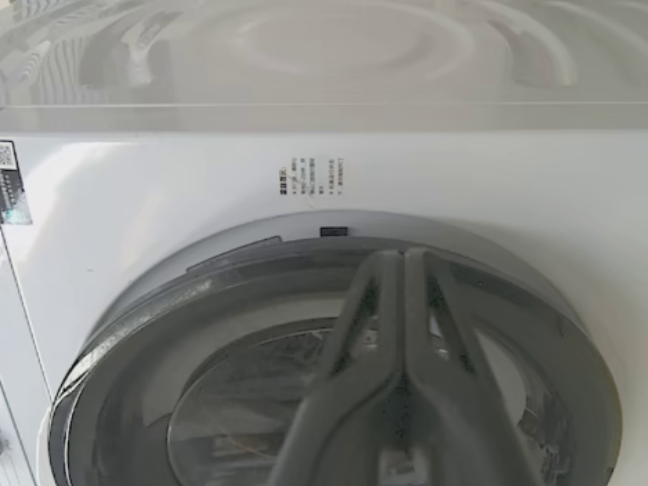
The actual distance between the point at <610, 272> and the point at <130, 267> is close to 13.1 inches.
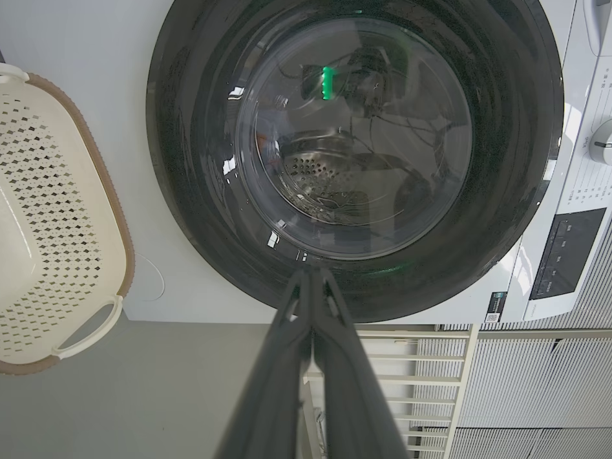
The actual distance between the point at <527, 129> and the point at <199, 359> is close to 35.6 inches.
